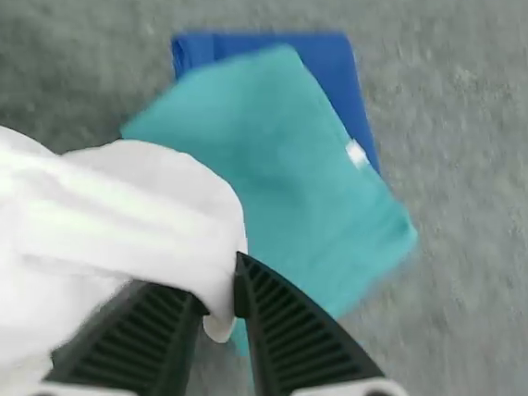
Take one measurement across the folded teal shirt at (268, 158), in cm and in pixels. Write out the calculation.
Physical size ≈ 17.5 cm
Endpoints: (191, 74), (377, 277)
Apparent size = √((377 - 191)² + (277 - 74)²) = 275 px
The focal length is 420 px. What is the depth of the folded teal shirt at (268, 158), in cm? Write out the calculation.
Distance = focal length × physical size / apparent size = 420 × 17.5 / 275 = 26.7 cm
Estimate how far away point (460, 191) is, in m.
0.363
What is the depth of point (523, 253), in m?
0.375
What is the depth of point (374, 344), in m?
0.315
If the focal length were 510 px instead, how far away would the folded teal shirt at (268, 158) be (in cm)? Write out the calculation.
Distance = focal length × physical size / apparent size = 510 × 17.5 / 275 = 32.5 cm
